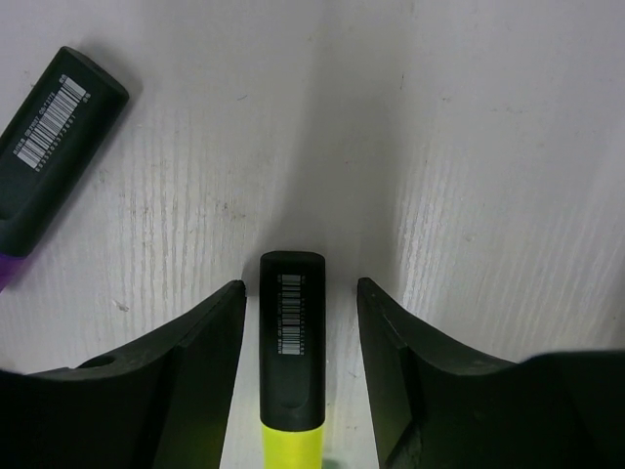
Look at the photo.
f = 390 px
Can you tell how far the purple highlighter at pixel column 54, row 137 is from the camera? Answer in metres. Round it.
0.12
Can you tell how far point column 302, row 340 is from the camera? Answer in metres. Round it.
0.15
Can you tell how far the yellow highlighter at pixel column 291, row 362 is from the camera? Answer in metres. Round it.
0.15
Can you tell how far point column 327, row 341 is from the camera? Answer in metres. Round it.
0.16
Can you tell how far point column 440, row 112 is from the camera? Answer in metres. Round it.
0.13
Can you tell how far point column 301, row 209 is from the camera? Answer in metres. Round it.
0.14
